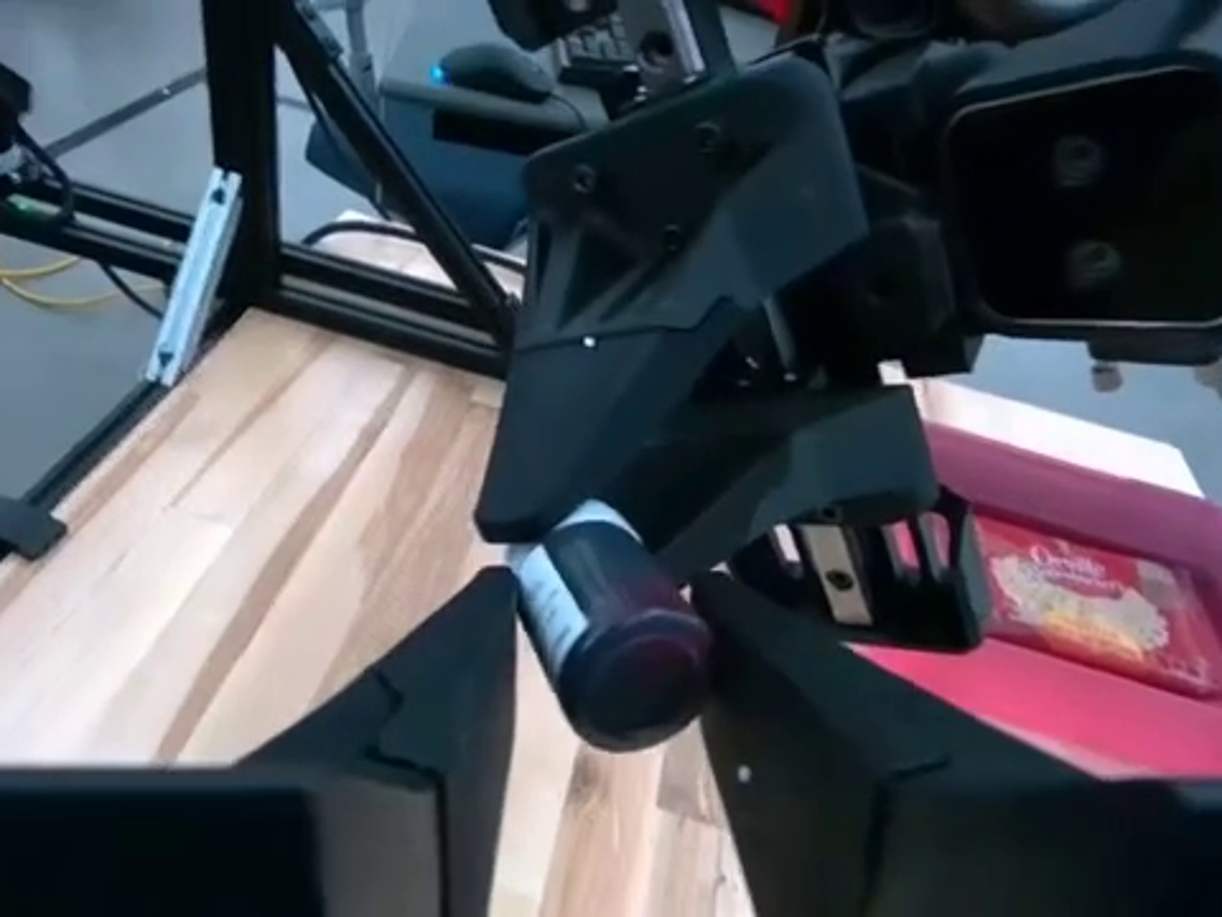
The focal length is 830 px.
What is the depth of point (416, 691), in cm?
7.0
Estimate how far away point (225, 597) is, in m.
0.447
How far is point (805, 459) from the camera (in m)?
0.147
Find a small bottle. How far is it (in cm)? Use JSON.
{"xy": [619, 635], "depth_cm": 8.9}
